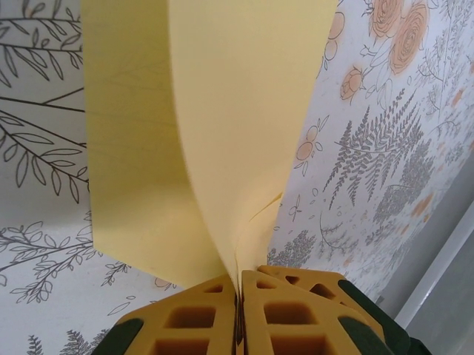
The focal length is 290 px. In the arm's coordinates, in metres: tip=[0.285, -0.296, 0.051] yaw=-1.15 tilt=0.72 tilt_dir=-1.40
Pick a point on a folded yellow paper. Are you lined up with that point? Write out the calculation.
Folded yellow paper: pixel (222, 111)
Spot straight below the gripper: (185, 231)
Error right in the picture ≈ 0.022 m
Error up in the picture ≈ 0.043 m
Picture right, in the arm's axes = (cos(yaw), sin(yaw)) = (cos(-1.15), sin(-1.15)) = (0.408, -0.913)
Picture up, in the arm's axes = (-sin(yaw), cos(yaw)) = (0.913, 0.408)
Move = error right × picture right + error up × picture up = 0.022 × (0.408, -0.913) + 0.043 × (0.913, 0.408) = (0.048, -0.003) m
New position = tip + move = (0.285, -0.296) + (0.048, -0.003) = (0.333, -0.299) m
Length of the move = √(0.048² + (-0.003)²) = 0.048 m
Lined up (within 0.02 m)? 0.048 ≥ 0.02, so no
